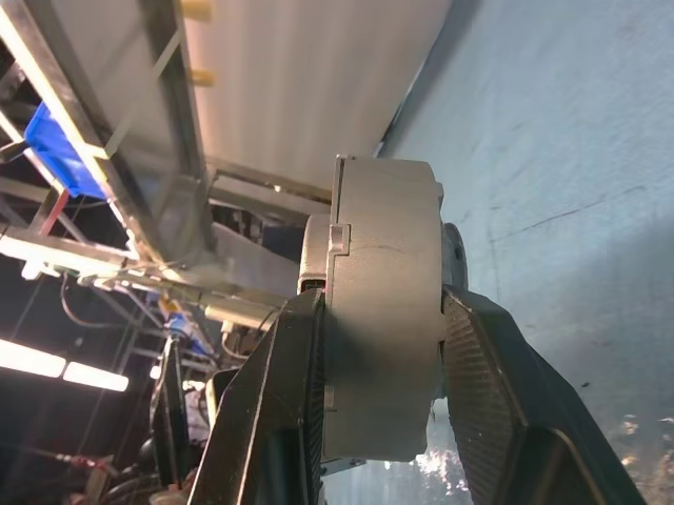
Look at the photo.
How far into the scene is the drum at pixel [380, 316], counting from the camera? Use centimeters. The camera is 8.7 cm from the drum at pixel [380, 316].
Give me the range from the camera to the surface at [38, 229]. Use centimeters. Close to 84.6 cm.
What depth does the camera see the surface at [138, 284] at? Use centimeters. Depth: 94.8 cm.
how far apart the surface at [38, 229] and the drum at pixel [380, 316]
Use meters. Somewhere around 0.977 m.
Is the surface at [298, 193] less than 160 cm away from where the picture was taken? yes
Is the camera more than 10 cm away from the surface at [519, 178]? yes
